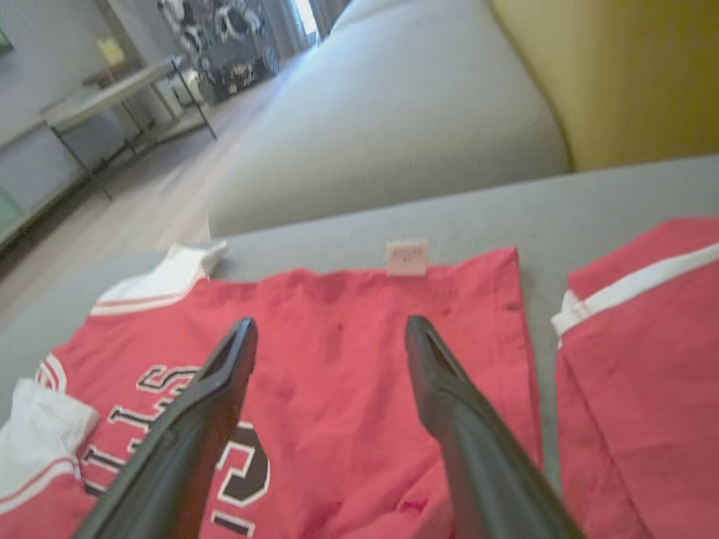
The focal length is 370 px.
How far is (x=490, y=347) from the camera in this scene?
0.205m

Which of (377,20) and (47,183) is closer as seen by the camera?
(377,20)

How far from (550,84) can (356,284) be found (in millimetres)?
478

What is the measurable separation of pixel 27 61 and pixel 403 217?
3.119 m

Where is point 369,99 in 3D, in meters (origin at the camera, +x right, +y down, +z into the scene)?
(0.016, -0.289, 0.658)

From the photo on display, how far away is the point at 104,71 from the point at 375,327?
318.9 cm

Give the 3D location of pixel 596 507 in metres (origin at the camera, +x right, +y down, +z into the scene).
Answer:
(0.090, 0.090, 0.138)

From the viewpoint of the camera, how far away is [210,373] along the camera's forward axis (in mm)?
83

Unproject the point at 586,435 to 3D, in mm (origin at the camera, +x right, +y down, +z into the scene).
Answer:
(98, 72, 161)

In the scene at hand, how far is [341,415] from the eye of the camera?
7.87 inches

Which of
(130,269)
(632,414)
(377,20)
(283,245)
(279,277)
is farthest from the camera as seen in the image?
(377,20)

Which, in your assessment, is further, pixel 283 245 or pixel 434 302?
pixel 283 245

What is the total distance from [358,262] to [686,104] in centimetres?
35.6

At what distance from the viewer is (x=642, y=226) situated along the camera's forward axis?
0.254 meters

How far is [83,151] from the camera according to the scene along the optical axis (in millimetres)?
2268

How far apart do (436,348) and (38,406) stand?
35.5 centimetres

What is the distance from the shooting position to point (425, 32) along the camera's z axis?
2.925ft

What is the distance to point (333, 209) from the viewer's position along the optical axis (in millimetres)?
552

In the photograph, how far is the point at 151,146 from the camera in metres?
2.415

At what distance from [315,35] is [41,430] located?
12.297ft

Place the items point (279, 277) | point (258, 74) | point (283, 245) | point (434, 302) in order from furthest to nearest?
1. point (258, 74)
2. point (283, 245)
3. point (279, 277)
4. point (434, 302)

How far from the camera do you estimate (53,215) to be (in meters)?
2.257
